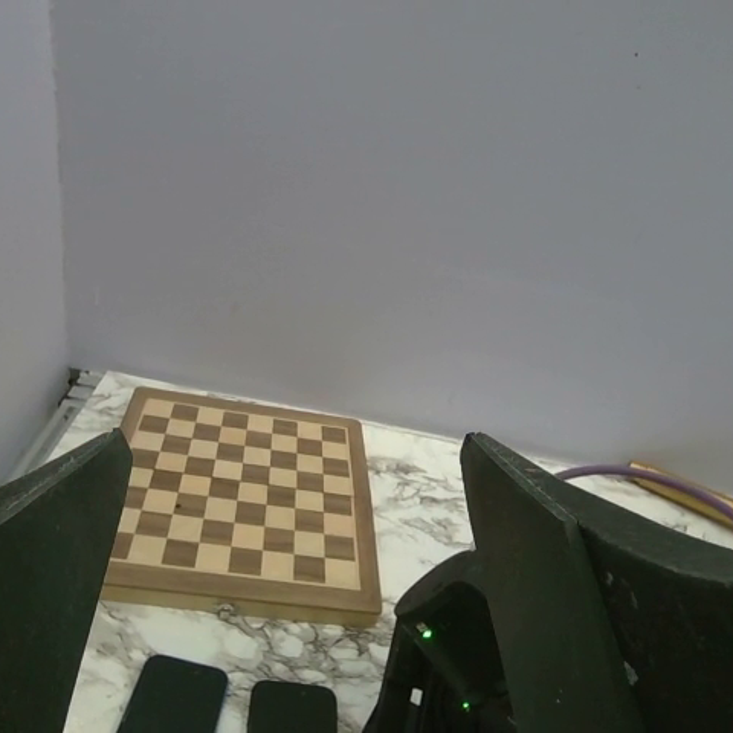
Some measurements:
### If I wanted my jaws lined up with the black phone near (283, 706), how far would I slide sideways? In inches, please.
Left 0.9 in

### If the gripper moves 2 in in the direction it points, is it still short of the black phone near (283, 706), or not?
Nope

